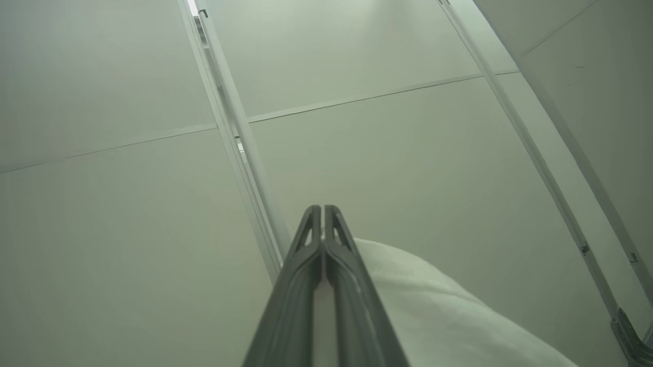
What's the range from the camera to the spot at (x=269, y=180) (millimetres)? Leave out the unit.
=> 635
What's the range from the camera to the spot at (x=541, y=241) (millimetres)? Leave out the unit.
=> 705
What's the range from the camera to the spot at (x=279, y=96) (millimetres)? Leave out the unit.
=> 708
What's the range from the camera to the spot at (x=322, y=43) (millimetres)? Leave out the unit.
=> 782
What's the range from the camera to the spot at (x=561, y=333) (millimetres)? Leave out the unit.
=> 666
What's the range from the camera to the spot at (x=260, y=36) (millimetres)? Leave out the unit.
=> 743
